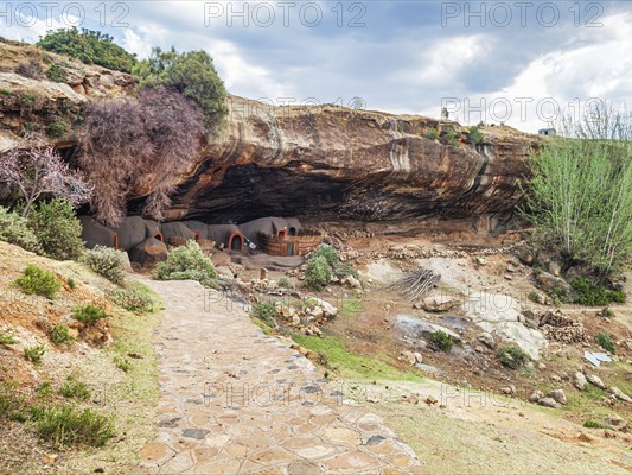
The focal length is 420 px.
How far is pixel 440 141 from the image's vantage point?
72.2ft

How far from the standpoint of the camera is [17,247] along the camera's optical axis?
822cm

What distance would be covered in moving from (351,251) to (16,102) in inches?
567

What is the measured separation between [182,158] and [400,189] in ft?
40.0

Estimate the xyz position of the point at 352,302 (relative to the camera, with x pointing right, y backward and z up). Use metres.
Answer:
(1.22, -13.92, -2.14)

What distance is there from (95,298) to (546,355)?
1172cm

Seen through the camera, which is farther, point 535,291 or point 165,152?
point 535,291

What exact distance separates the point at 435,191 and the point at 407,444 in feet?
68.8

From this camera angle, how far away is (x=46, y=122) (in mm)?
11425

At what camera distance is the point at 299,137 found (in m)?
18.2

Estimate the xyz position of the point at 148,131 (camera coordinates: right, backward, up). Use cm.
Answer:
(-538, -1358, 342)

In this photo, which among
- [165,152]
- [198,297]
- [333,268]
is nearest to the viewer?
[198,297]

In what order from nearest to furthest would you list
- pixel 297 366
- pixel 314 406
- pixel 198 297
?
pixel 314 406
pixel 297 366
pixel 198 297

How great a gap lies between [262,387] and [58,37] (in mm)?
19510

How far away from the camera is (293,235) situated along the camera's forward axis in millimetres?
21997

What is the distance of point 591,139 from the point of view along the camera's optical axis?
77.9 ft

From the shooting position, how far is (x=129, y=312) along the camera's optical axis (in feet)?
24.7

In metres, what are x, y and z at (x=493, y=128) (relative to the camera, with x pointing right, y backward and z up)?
(11.00, -25.88, 6.71)

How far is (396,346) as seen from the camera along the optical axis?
10855 mm

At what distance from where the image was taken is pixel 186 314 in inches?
337

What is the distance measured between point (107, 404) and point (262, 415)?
151 cm

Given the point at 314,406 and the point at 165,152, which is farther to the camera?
the point at 165,152

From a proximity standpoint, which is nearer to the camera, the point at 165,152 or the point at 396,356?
the point at 396,356
